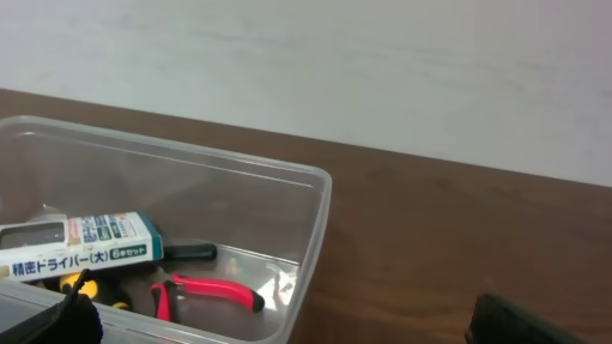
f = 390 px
Prompt: In which direction and by how much should the end effector translate sideways to align with the box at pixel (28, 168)? Spell it out.
Response: Left twenty-five centimetres

Prompt: How much approach distance remains between the fingertips and the box? Spell it out.
Response: Twenty-eight centimetres

